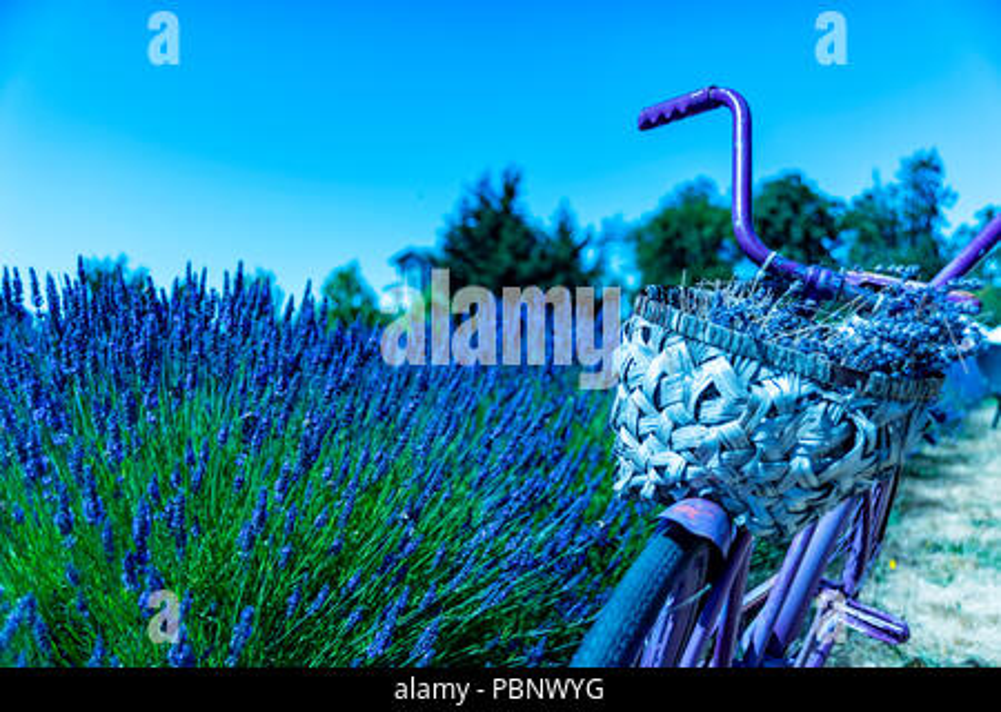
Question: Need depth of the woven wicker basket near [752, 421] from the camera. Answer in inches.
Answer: 46.1

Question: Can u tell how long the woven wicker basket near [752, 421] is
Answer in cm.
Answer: 35.5

